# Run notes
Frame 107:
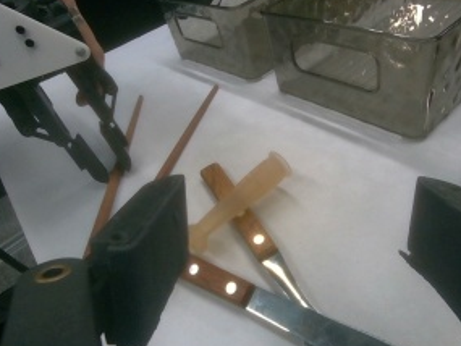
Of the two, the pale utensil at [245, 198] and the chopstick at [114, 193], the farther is the chopstick.
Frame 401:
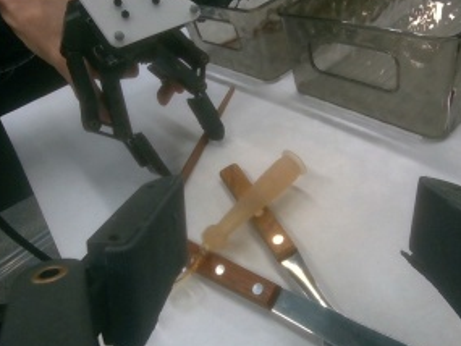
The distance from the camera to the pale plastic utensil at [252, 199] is 21.9 cm.
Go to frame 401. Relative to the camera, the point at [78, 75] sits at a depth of 25.1 cm.
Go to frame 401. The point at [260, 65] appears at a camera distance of 35.7 cm.
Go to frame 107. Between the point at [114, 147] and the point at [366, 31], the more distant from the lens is the point at [114, 147].
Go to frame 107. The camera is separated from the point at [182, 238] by 9.5 cm.
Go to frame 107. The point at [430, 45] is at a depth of 19.2 cm.
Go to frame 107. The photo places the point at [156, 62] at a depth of 47.1 cm.
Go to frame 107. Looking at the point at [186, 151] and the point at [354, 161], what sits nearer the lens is the point at [354, 161].
